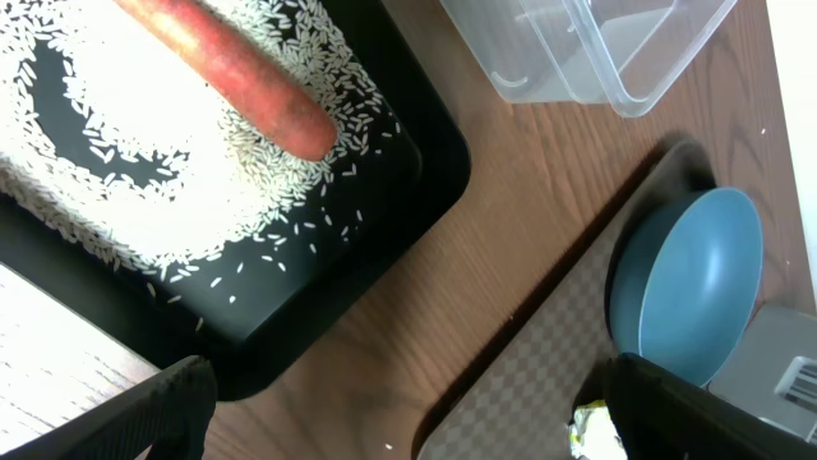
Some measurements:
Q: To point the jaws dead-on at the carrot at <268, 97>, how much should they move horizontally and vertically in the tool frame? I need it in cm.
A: 6.5 cm to the left, then 4.4 cm up
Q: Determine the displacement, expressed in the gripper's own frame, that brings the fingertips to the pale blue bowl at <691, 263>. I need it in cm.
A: 29.1 cm to the right, then 14.6 cm down, then 29.8 cm forward
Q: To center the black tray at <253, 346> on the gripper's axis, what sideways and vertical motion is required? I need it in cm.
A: 8.6 cm to the left, then 8.4 cm down
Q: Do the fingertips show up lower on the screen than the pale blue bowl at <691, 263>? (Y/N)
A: Y
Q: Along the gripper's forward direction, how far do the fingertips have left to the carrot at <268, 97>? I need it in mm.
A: 126 mm
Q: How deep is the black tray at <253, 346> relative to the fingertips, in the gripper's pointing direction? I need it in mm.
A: 104 mm
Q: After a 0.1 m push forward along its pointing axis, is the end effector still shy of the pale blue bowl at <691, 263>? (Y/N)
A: Y
